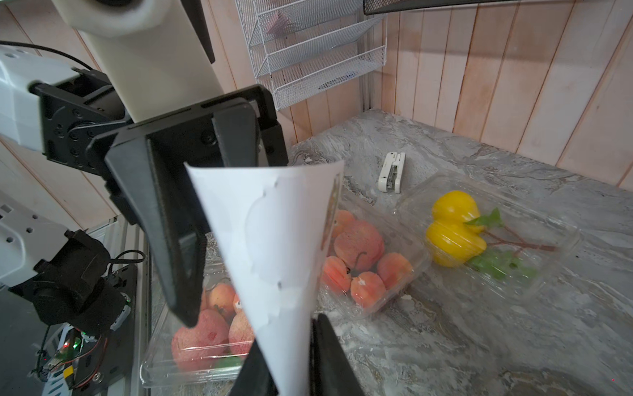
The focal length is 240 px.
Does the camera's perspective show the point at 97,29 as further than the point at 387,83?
No

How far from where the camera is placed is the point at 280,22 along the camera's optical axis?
508 mm

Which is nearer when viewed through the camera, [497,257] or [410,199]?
[497,257]

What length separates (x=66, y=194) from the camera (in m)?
0.532

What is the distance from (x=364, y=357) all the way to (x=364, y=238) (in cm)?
12.8

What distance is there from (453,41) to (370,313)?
0.551 meters

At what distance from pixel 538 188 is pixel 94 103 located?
23.56 inches

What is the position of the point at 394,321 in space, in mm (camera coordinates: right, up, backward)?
(93, -141, -311)

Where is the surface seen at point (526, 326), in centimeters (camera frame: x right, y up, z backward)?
(22.8, -13.1, -29.0)

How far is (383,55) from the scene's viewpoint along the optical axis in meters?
0.657

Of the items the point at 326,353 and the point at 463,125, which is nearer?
the point at 326,353

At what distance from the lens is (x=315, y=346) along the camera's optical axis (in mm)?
80

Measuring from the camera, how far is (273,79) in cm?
57.2

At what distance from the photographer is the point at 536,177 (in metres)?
0.453

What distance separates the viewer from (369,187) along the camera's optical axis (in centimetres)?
50.9

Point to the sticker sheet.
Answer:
(275, 240)

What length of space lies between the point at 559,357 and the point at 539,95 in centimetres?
40.4

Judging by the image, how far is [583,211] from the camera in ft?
1.277
